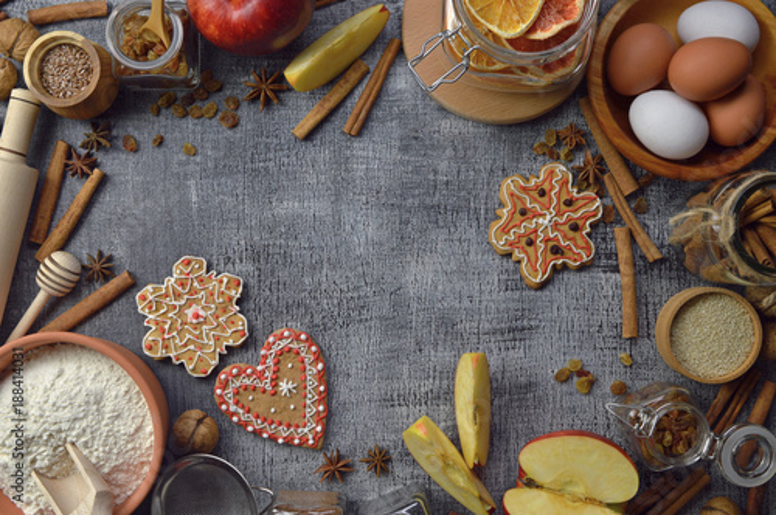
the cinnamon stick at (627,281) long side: 3.1 in
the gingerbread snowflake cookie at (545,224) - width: 3.5 in
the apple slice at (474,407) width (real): 0.9 in
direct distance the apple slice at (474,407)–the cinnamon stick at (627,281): 5.7 in
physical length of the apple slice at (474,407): 3.0 in
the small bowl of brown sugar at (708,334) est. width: 2.9 in
